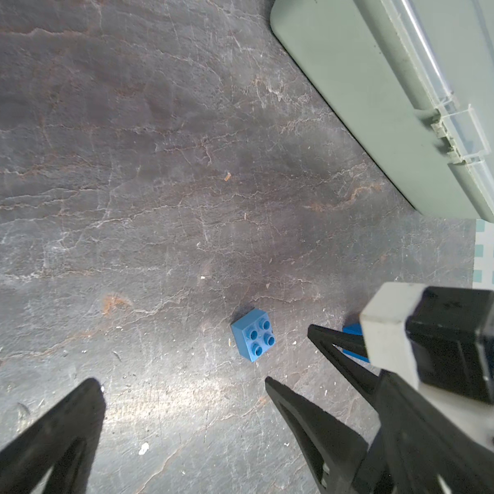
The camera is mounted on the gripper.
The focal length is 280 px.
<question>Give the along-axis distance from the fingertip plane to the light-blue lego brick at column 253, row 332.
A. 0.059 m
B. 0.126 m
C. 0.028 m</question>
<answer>B</answer>
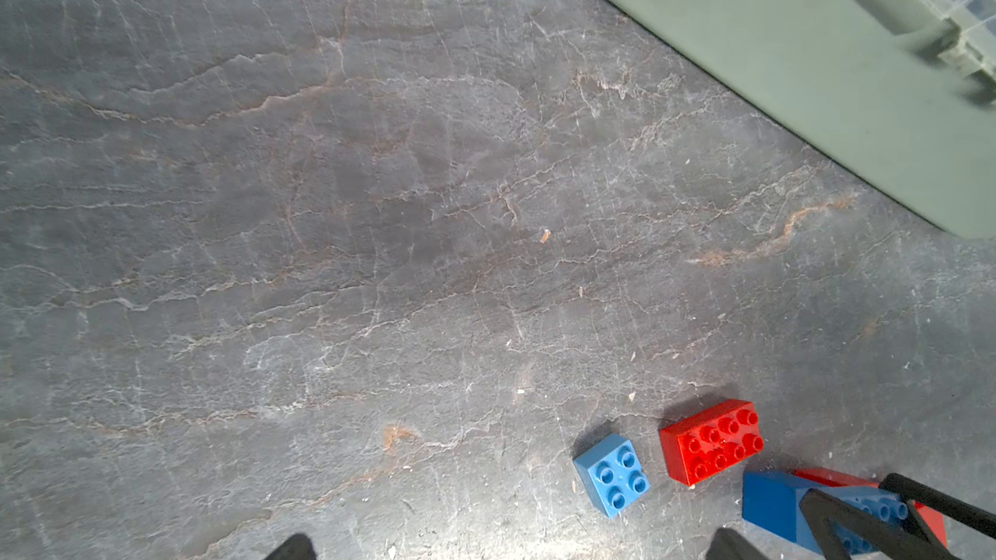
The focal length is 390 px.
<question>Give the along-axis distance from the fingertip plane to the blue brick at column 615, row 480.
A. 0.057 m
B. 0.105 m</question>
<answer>B</answer>
